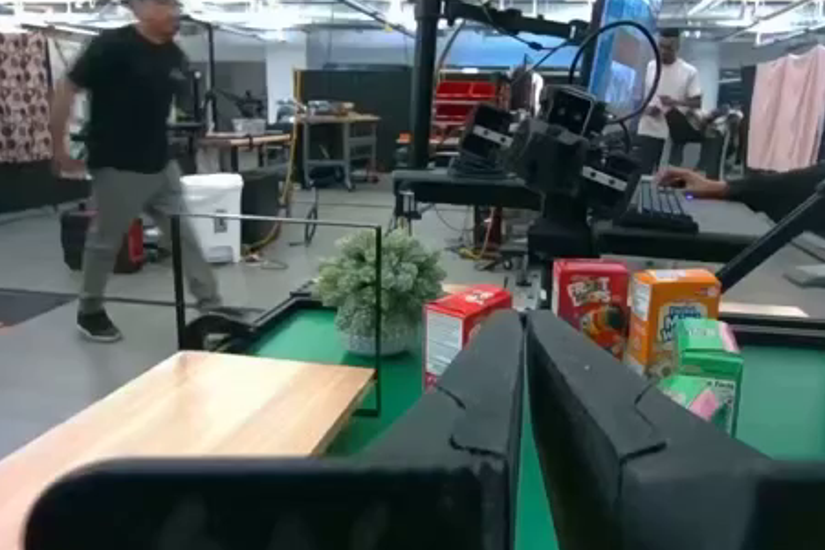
How far must the fingertips go to be at the green box at (708,356) (millimeters)? Roughly is fine. Just the number. -> 330
